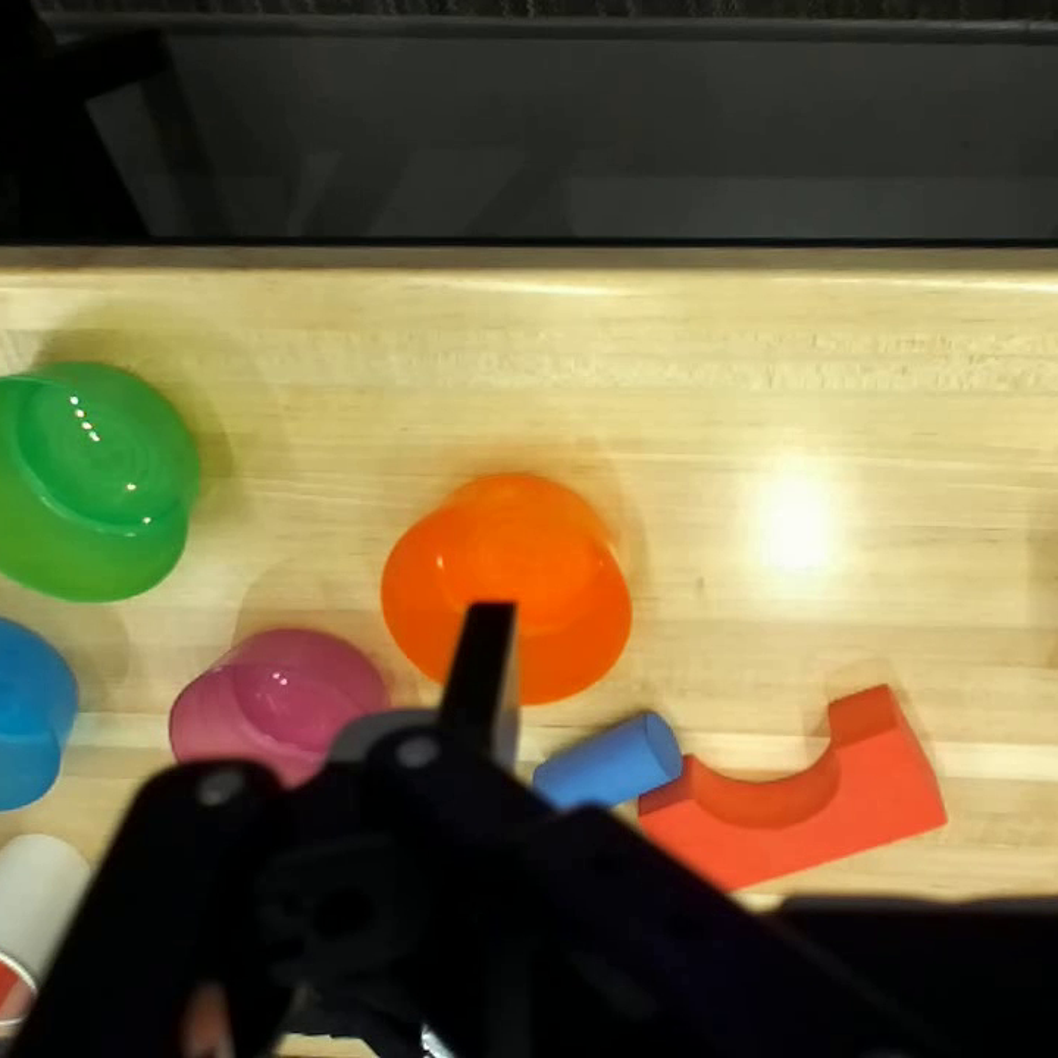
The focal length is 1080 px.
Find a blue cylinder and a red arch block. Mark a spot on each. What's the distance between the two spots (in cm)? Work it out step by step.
Blue cylinder: at (628, 758), depth ≈ 56.6 cm
Red arch block: at (745, 832), depth ≈ 58.2 cm
Difference across the image ≈ 7.7 cm
Depth difference = 58.2 - 56.6 = 1.6 cm
Total distance = √(difference across the image² + depth difference²) = √(7.7² + 1.6²) = 7.9 cm
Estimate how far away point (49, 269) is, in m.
0.48
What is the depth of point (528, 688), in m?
0.53
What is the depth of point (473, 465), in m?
0.52
